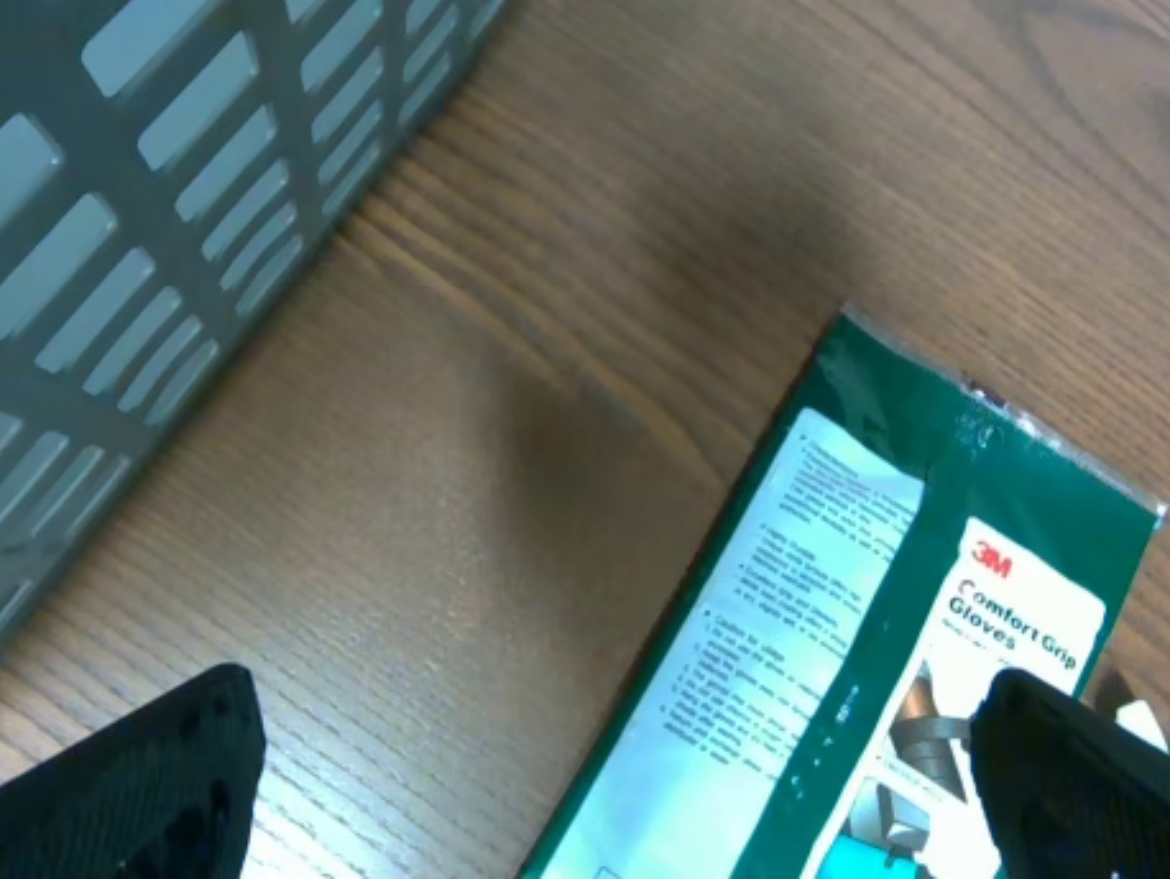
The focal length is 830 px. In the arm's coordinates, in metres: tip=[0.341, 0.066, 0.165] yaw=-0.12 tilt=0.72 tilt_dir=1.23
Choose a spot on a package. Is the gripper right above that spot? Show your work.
Package: at (923, 548)
Spot straight below the gripper: (502, 660)
Gap right in the picture ≈ 0.139 m
Gap up in the picture ≈ 0.038 m
Picture right, in the arm's axes = (cos(yaw), sin(yaw)) = (cos(-0.12), sin(-0.12)) = (0.993, -0.120)
Picture up, in the arm's axes = (-sin(yaw), cos(yaw)) = (0.120, 0.993)
Move = gap right · picture right + gap up · picture up = 0.139 · (0.993, -0.120) + 0.038 · (0.120, 0.993) = (0.143, 0.021) m
Target = tip + move = (0.341, 0.066) + (0.143, 0.021) = (0.484, 0.087) m
Distance to move = √(0.143² + 0.021²) = 0.145 m
Lined up (within 0.02 m)? 0.145 ≥ 0.02, so no
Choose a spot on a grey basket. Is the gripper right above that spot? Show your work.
Grey basket: at (93, 129)
Spot straight below the gripper: (502, 660)
Gap right in the picture ≈ -0.072 m
Gap up in the picture ≈ 0.078 m
Picture right, in the arm's axes = (cos(yaw), sin(yaw)) = (cos(-0.12), sin(-0.12)) = (0.993, -0.120)
Picture up, in the arm's axes = (-sin(yaw), cos(yaw)) = (0.120, 0.993)
Move = gap right · picture right + gap up · picture up = -0.072 · (0.993, -0.120) + 0.078 · (0.120, 0.993) = (-0.062, 0.086) m
Target = tip + move = (0.341, 0.066) + (-0.062, 0.086) = (0.279, 0.152) m
Distance to move = √((-0.062)² + 0.086²) = 0.106 m
Lined up (within 0.02 m)? 0.106 ≥ 0.02, so no
